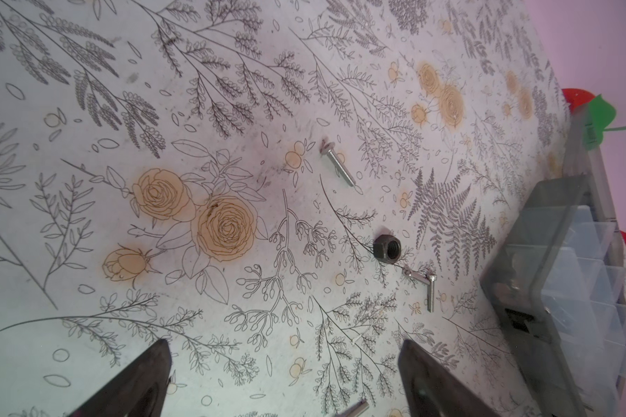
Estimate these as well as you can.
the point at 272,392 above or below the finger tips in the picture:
Below
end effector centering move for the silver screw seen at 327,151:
2.9 cm to the right, 5.0 cm up
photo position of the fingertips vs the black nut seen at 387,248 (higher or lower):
Lower
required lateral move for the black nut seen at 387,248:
Right
